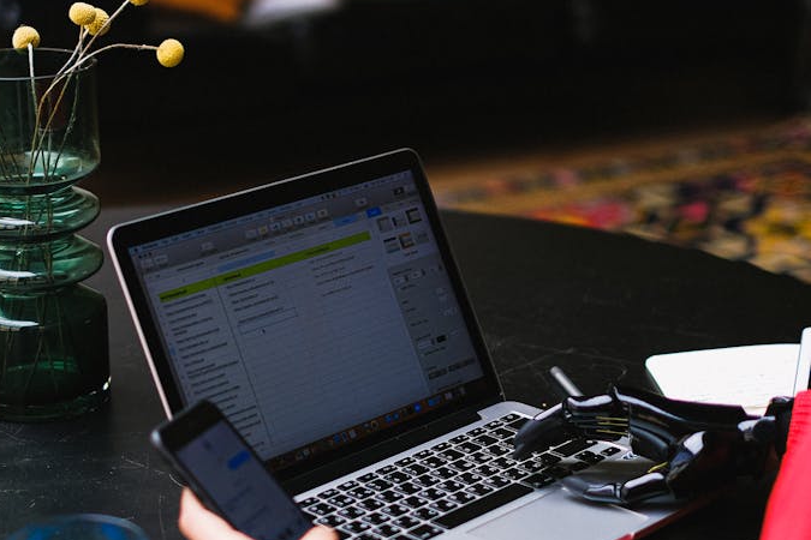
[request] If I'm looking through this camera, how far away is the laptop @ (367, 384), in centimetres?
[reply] 152 cm
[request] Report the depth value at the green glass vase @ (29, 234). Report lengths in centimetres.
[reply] 156 cm
